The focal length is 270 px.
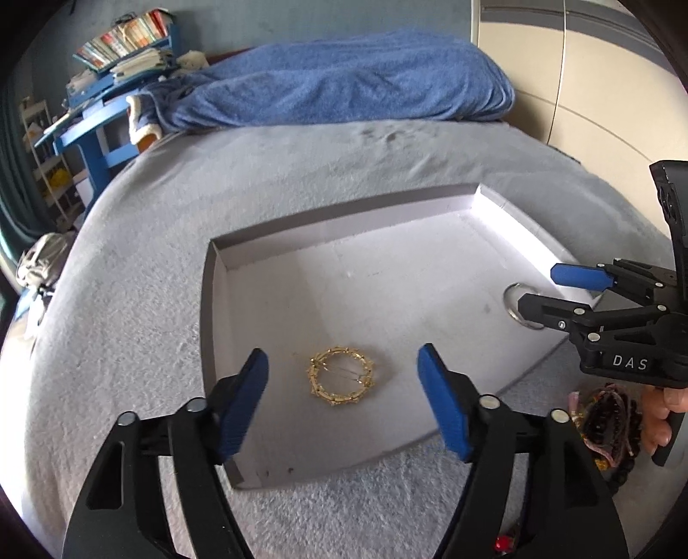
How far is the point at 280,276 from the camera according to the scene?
8.50 inches

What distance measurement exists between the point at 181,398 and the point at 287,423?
7.7 cm

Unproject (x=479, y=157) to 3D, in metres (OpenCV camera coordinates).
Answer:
(0.279, -0.262, 0.451)

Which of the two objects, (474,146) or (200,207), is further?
(474,146)

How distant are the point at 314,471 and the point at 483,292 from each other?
0.181 meters

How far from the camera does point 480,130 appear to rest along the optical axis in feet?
2.137

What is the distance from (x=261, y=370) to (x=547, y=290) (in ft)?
0.805

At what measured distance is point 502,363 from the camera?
6.02 inches

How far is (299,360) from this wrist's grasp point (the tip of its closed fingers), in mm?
45

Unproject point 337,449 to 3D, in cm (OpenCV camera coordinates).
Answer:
(-0.3, 8.9, 12.4)

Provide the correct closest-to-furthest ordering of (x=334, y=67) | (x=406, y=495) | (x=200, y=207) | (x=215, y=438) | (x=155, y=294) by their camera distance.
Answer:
(x=215, y=438)
(x=406, y=495)
(x=155, y=294)
(x=200, y=207)
(x=334, y=67)

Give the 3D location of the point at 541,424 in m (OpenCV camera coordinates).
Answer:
(0.066, 0.047, 0.060)

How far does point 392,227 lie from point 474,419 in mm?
212

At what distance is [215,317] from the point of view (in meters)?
0.163

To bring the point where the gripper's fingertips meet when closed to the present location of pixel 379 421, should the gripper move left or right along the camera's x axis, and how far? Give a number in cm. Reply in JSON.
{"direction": "right", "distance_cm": 2.0}

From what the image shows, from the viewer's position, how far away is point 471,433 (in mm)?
64

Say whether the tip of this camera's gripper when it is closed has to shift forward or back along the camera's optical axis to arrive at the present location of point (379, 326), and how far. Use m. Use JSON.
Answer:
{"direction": "forward", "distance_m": 0.050}

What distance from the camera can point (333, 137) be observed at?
50.5cm

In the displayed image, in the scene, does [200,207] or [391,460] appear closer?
[391,460]

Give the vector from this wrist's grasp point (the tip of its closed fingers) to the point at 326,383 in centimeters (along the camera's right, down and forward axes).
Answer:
(-1.0, 2.4, 1.9)

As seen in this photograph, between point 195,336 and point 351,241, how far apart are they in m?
0.159

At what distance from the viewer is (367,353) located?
0.545ft

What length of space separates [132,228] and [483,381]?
0.443 meters

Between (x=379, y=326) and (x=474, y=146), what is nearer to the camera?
(x=379, y=326)

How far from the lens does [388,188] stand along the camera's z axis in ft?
1.092

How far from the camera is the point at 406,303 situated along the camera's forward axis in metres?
0.193

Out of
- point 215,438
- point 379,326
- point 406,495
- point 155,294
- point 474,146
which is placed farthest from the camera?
point 474,146
